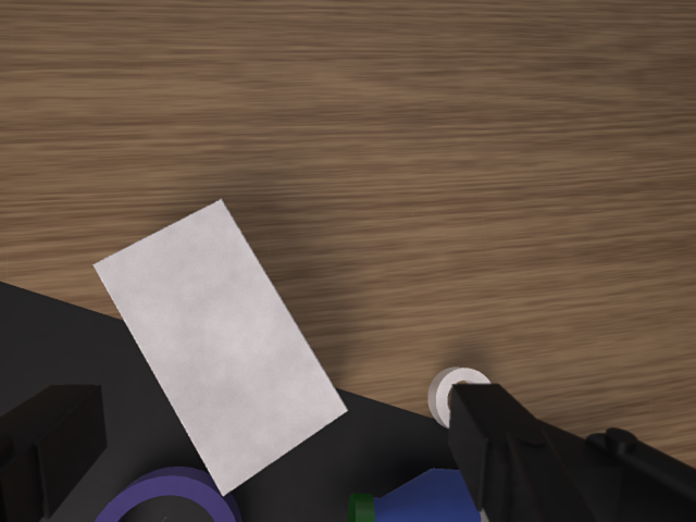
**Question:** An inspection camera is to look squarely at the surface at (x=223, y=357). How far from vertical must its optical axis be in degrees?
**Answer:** approximately 0 deg

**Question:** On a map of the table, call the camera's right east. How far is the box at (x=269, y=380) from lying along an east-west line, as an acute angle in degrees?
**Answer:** approximately 58 deg

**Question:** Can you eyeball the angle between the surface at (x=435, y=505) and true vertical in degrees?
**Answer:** approximately 44 deg

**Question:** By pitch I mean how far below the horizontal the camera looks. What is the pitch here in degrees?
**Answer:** approximately 76 deg

